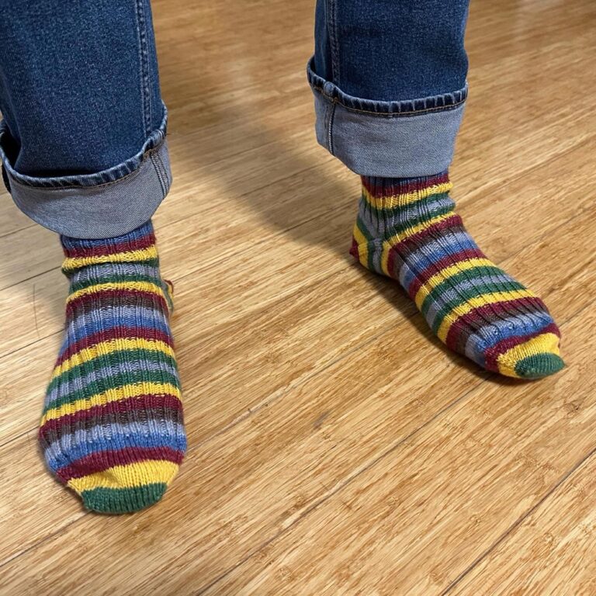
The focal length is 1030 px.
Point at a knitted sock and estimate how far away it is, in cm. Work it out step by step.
Location: (114, 377)
Edges: (114, 512), (116, 237)
Size in the image = √((116 − 114)² + (512 − 237)²) = 275 px
Actual size ≈ 23.0 cm
Depth = focal length × actual size ÷ size in the image = 1030 × 23.0 ÷ 275 = 86.1 cm
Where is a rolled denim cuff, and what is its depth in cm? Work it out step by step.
Location: (387, 129)
Edges: (317, 119), (454, 142)
Size in the image = √((454 − 317)² + (142 − 119)²) = 139 px
Actual size ≈ 12.6 cm
Depth = focal length × actual size ÷ size in the image = 1030 × 12.6 ÷ 139 = 93.4 cm
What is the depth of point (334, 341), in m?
0.962
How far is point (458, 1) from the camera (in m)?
0.872
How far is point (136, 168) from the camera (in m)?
0.857
